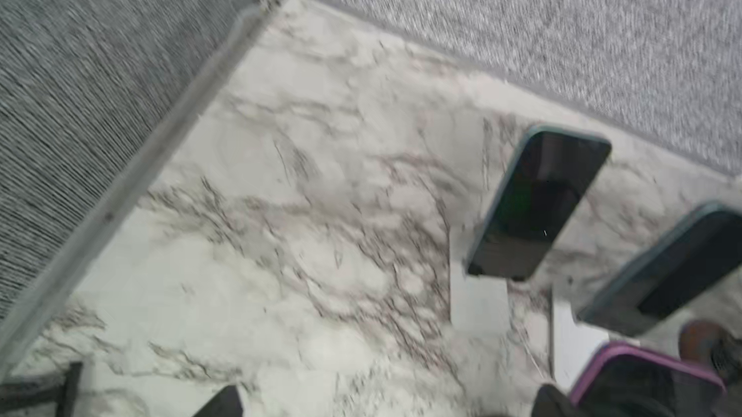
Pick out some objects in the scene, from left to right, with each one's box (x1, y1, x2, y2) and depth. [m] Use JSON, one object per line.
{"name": "white phone stand", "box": [448, 225, 510, 335], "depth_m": 0.355}
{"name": "black smartphone", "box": [465, 126, 611, 280], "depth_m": 0.258}

